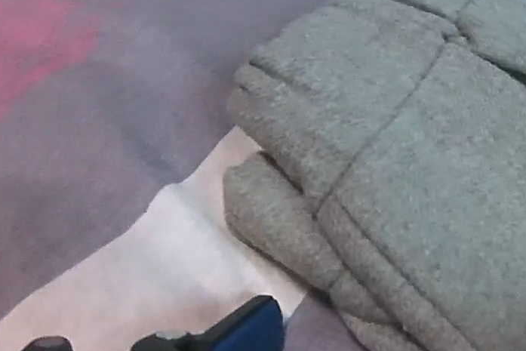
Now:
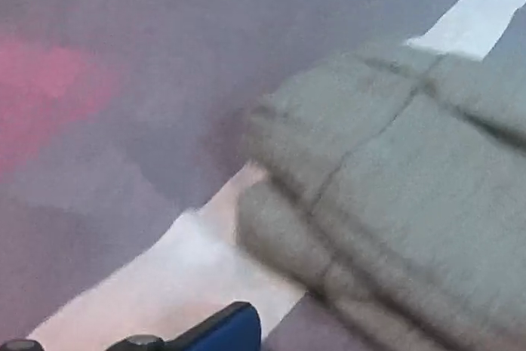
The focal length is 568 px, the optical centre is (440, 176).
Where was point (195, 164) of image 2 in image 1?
[183, 125]
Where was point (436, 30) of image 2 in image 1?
out of view
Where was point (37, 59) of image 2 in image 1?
[18, 9]
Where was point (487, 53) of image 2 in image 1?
out of view
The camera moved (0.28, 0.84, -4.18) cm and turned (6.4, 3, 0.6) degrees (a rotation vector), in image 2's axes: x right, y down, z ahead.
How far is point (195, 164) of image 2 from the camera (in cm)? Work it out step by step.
In image 1: (183, 125)
Lens distortion: too large to triangulate
Depth by eye ≈ 22.3 cm
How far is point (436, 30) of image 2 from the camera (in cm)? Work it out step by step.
In image 1: out of view, so can't triangulate
Depth by eye ≈ 42.2 cm
